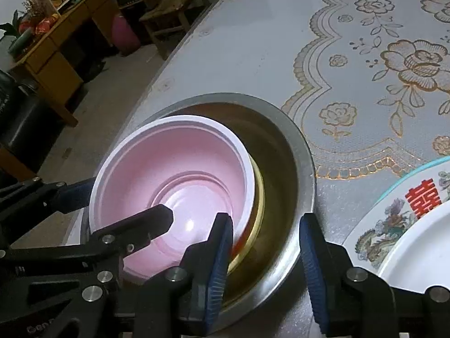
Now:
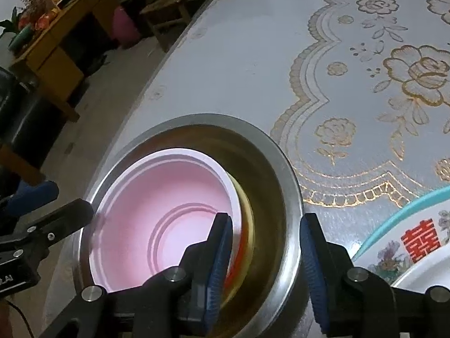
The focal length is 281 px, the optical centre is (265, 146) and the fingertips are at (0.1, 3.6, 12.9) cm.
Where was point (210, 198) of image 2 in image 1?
[218, 168]
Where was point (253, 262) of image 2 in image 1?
[260, 234]
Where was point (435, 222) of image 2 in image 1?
[436, 182]
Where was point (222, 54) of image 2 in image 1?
[228, 50]
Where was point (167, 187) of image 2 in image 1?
[172, 153]
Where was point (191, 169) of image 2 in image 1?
[201, 136]
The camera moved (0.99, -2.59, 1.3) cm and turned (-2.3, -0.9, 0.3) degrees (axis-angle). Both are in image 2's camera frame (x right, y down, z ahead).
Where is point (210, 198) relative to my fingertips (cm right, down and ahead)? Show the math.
Same point in image 1: (218, 168)
Lens distortion: small
Without the rotation = (218, 168) rotated by (2.3, 0.9, -0.3) degrees = (223, 157)
Disparity in y = 157 − 198 = -41 px
Pixels from centre = 157 − 146 = 11 px
Depth = (focal length × move down − pixels from centre × move ahead) / disparity = (281 × (-2.59) − 11 × 1.3) / (-41) = (-727.79 − 14.3) / (-41) = -742.09 / (-41) = 18.1 cm
Right of the camera = (x − centre x) × depth / focal length = (210 − 265) × 18.1 / 281 = -3.5 cm
Down from the camera = (y − centre y) × depth / focal length = (198 − 146) × 18.1 / 281 = 3.3 cm
From the fingertips = (right, down, depth) − fingertips = (-3.5, 3.3, 18.1) − (0.1, 3.6, 12.9) = (-3.6, -0.3, 5.2) cm
Would closing now pinch that exact spot? no
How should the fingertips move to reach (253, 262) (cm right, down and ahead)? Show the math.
Same point in image 1: (260, 234)
Lens distortion: too large to triangulate
Depth by eye ≈ 13.8 cm
Right of the camera ≈ -0.6 cm
Down from the camera ≈ 6.0 cm
From the fingertips = (right, down, depth) − fingertips = (-0.6, 6.0, 13.8) − (0.1, 3.6, 12.9) = (-0.7, 2.4, 0.9) cm
Would closing now pinch that exact spot? no
